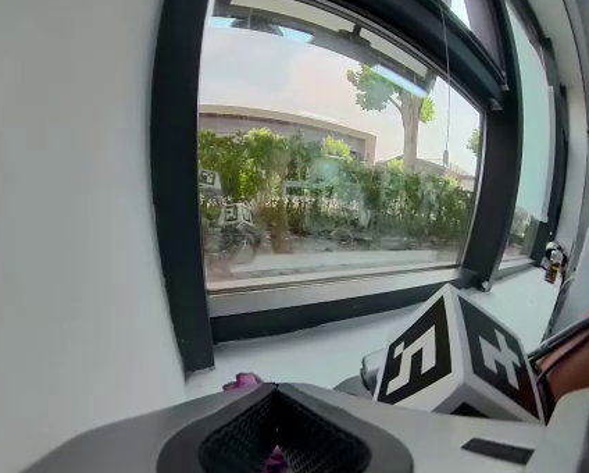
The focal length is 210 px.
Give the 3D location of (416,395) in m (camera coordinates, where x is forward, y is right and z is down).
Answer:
(0.060, 0.048, 0.057)

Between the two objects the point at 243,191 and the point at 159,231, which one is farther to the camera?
the point at 243,191

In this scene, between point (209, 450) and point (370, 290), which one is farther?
point (370, 290)

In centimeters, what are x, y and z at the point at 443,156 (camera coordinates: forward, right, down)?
(54.8, 42.6, -24.4)

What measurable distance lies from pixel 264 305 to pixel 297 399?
0.252m

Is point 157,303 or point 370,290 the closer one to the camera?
point 157,303

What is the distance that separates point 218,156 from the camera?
325mm

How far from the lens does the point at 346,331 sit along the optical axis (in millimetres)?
351

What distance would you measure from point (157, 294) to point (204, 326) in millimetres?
80

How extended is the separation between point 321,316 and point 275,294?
9.2 centimetres

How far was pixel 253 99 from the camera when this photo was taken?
32.5 centimetres

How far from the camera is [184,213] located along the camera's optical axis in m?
0.186

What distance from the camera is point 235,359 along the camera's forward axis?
255mm

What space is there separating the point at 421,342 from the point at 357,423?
0.050 m

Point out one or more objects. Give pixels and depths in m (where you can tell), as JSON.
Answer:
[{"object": "cloth", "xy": [241, 380]}, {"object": "bottom rail", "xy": [341, 302], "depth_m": 0.367}]

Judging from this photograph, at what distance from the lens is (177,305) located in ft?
0.649

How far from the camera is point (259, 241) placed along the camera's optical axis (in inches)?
15.18

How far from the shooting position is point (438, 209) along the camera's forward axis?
582 mm
